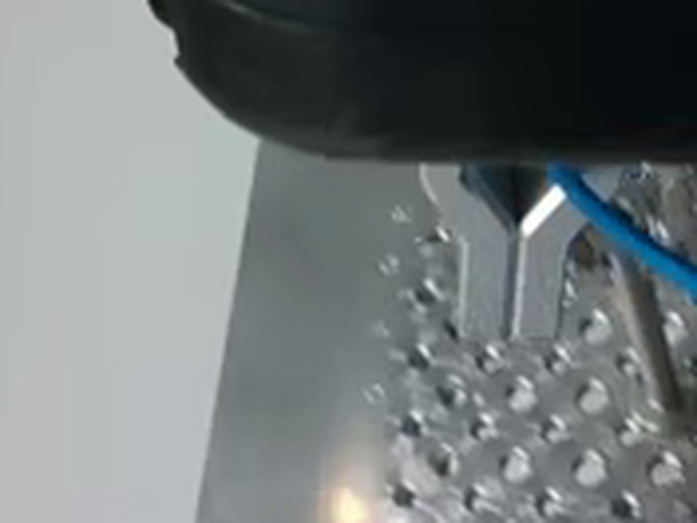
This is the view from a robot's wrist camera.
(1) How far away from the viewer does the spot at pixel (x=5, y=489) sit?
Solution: 37.4 cm.
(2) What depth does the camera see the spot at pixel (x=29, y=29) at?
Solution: 44.4 cm.
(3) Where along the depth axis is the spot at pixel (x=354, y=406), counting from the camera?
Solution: 34.8 cm.
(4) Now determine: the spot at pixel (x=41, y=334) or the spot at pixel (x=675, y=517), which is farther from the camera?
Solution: The spot at pixel (x=41, y=334).
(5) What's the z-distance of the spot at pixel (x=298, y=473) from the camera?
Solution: 34.6 cm.
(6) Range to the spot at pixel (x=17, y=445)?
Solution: 37.8 cm.
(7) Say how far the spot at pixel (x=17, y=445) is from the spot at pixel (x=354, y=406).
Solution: 10.8 cm.
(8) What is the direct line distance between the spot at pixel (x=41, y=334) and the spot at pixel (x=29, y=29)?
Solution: 12.1 cm.
